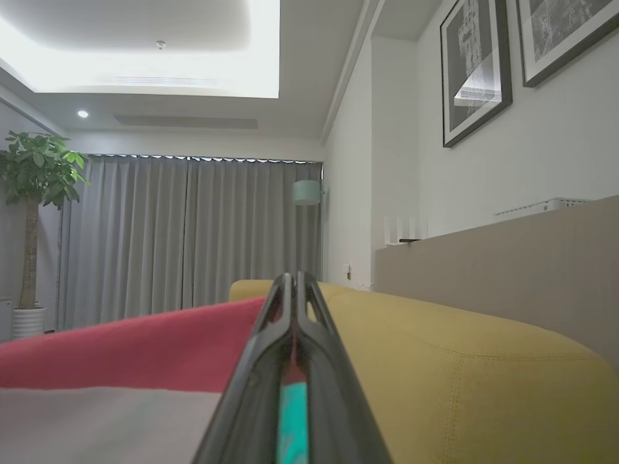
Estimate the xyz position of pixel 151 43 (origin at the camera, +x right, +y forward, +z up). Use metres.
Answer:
(-1.161, 2.348, 1.383)

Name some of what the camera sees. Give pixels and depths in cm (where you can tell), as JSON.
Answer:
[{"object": "potted plant", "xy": [31, 174], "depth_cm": 253.6}, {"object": "garment", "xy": [71, 360]}]

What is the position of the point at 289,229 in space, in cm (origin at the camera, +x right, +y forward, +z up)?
(-23.7, 367.8, 3.0)

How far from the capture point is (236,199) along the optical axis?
365.7cm

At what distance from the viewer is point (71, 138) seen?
351.7 cm

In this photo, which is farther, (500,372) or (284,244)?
(284,244)

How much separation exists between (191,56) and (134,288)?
2383 millimetres

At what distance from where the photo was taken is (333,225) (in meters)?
2.972

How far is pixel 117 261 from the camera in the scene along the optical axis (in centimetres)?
338.4

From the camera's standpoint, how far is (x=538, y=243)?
678 mm

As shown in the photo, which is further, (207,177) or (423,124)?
(207,177)

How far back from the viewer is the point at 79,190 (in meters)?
3.231

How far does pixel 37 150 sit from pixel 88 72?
0.796 metres

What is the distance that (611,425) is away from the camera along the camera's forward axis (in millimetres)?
414

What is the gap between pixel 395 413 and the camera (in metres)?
0.536

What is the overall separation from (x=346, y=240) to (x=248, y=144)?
6.510ft

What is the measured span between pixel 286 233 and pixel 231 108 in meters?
1.418
